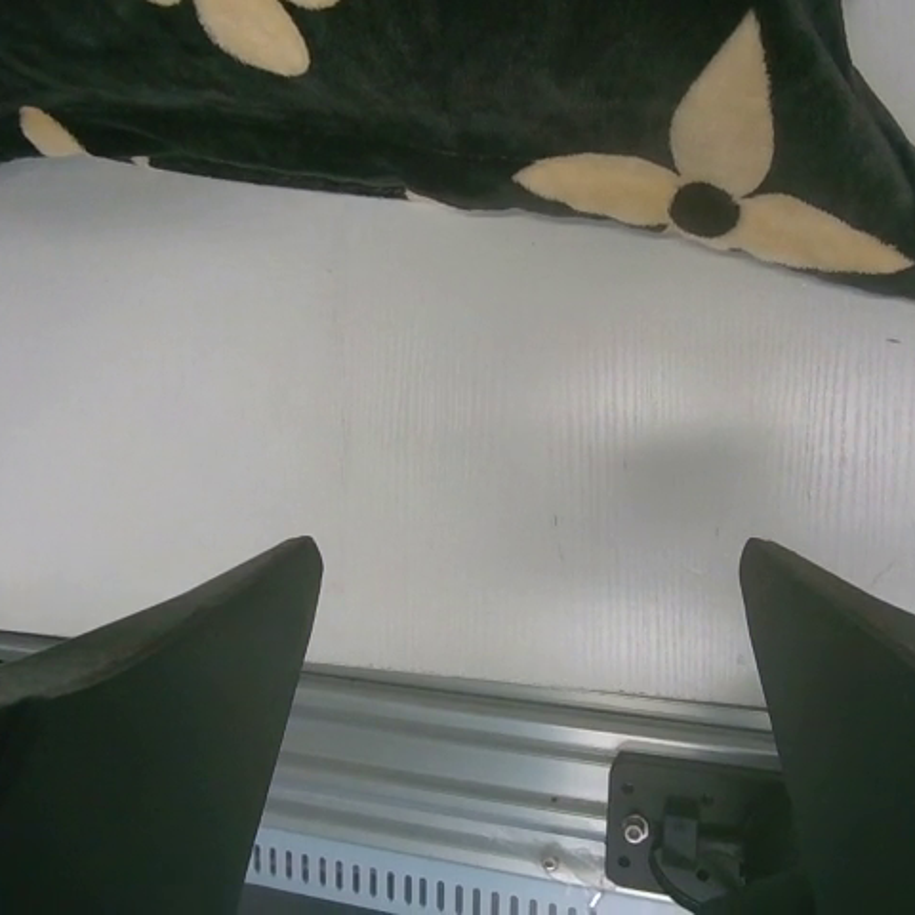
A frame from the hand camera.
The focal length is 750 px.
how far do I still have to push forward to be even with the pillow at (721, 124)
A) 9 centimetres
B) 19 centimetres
B
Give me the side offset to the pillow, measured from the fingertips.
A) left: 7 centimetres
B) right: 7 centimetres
B
